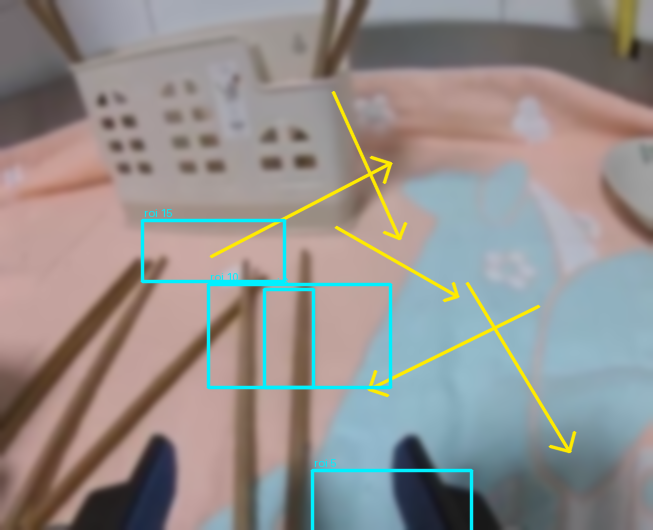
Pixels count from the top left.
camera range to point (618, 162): 13.6 inches
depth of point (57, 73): 17.7 inches
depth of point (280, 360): 9.6 inches
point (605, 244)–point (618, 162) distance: 3.8 inches
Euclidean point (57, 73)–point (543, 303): 20.2 inches
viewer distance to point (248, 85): 10.9 inches
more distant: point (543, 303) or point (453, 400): point (543, 303)
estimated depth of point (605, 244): 11.8 inches
